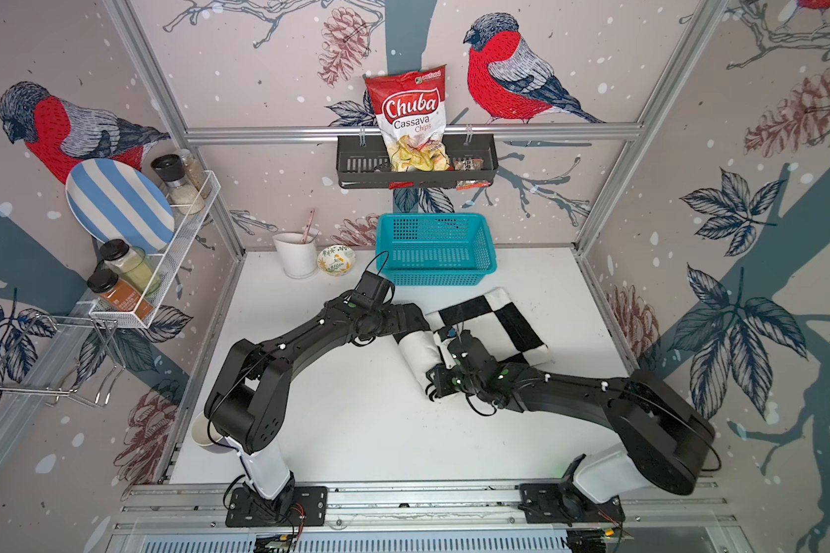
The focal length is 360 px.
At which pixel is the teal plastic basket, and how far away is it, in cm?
(428, 249), 123.2 cm
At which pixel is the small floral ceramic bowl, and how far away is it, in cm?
(337, 261), 119.0 cm
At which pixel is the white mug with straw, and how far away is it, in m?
(296, 250), 1.062 m
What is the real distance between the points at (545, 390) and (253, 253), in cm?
102.7
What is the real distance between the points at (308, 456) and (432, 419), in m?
0.301
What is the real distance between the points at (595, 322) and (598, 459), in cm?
54.3
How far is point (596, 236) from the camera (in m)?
1.203
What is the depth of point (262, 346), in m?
0.514
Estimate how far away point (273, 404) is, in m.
0.472
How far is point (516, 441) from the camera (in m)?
0.835
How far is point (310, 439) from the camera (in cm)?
84.6
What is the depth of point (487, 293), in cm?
109.5
